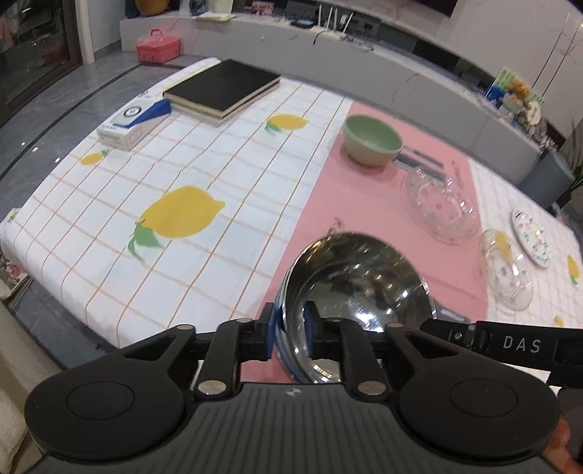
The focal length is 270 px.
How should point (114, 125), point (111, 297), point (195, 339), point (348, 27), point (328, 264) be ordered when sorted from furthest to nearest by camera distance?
point (348, 27) > point (114, 125) > point (111, 297) > point (328, 264) > point (195, 339)

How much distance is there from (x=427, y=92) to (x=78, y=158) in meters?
1.538

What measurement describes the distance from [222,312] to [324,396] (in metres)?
0.208

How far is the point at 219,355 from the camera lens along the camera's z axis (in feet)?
0.248

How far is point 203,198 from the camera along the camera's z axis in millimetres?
315

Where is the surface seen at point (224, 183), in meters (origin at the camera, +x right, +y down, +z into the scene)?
(-0.086, -0.076, 0.333)

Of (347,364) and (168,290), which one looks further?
(168,290)

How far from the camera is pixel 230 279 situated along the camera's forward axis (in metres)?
0.269

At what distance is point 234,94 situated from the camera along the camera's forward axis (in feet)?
1.368

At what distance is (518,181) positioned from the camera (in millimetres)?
1272

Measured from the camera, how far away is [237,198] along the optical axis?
1.065 feet

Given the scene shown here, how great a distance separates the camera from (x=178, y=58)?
1403 millimetres

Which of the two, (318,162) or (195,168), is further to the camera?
(318,162)

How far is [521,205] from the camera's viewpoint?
0.467 meters

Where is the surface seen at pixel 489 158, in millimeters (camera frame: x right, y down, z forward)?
(1206, -520, 1282)

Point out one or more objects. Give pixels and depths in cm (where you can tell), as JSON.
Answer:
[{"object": "black book", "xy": [222, 87], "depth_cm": 42.4}, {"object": "red case", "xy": [159, 45], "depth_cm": 123.4}, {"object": "shiny steel bowl", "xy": [357, 284], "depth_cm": 20.1}, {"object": "white-and-blue box", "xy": [133, 122], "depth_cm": 33.3}, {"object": "green bowl", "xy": [372, 140]}]

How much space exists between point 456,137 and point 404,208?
1.353m

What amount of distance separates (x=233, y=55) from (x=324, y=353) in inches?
70.85
